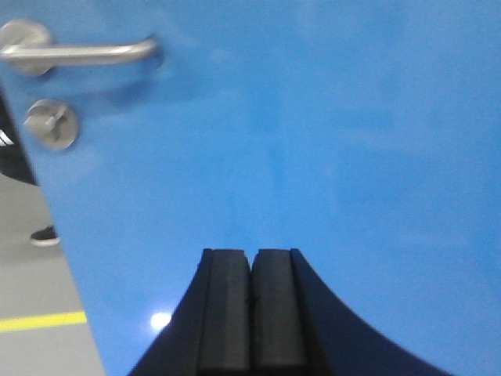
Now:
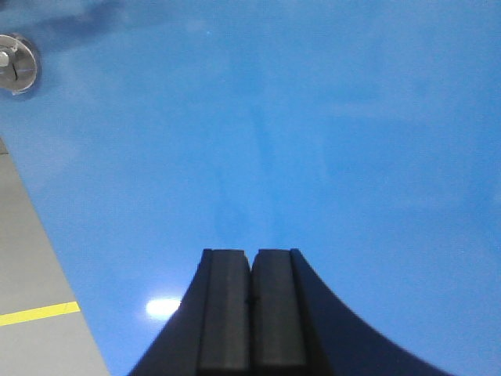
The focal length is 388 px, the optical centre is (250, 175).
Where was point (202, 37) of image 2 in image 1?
[229, 111]
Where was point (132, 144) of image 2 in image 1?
[158, 198]
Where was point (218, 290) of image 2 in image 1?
on the gripper
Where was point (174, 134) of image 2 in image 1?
[197, 191]
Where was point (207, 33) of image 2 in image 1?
[235, 107]
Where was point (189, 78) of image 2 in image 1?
[215, 145]
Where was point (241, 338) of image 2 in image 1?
on the gripper
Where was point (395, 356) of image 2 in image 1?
on the gripper
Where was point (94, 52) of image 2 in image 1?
[130, 118]
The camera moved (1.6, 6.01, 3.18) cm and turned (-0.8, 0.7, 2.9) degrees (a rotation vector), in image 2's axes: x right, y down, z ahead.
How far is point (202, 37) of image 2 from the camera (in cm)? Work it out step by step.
Match in image 1: (229, 111)
Lens distortion: small
Corrected for the turn = (229, 111) rotated by (0.8, -0.7, -2.9) degrees = (221, 107)
Parallax in y = 107 - 37 = 70 px
Pixels from centre = 107 - 175 = -68 px
Depth = (focal length * move down - pixels from centre * move ahead) / parallax = (388 * 6.01 - (-68) * 3.18) / 70 = (2331.88 - (-216.24)) / 70 = 2548.12 / 70 = 36.4 cm
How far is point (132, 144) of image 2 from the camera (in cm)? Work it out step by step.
Match in image 1: (158, 198)
Lens distortion: small
Corrected for the turn = (158, 198) rotated by (0.8, -0.7, -2.9) degrees = (154, 197)
Parallax in y = 197 - 144 = 53 px
Pixels from centre = 197 - 175 = 22 px
Depth = (focal length * move down - pixels from centre * move ahead) / parallax = (388 * 6.01 - 22 * 3.18) / 53 = (2331.88 - 69.96) / 53 = 2261.92 / 53 = 42.7 cm
